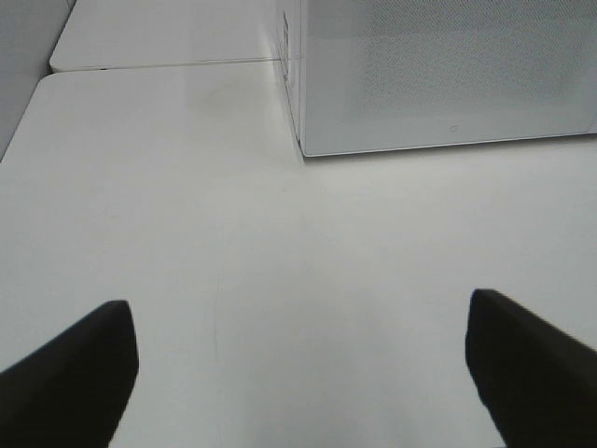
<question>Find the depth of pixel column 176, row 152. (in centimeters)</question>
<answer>Its depth is about 55.3 cm.</answer>
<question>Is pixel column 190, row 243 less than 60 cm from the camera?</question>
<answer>Yes</answer>
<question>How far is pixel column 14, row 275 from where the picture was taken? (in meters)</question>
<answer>0.433 m.</answer>
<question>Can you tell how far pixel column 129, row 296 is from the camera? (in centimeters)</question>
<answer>Somewhere near 41.9 cm.</answer>
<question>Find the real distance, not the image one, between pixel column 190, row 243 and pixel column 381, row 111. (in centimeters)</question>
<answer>Best guess: 24.4 cm.</answer>
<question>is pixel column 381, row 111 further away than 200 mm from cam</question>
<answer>Yes</answer>
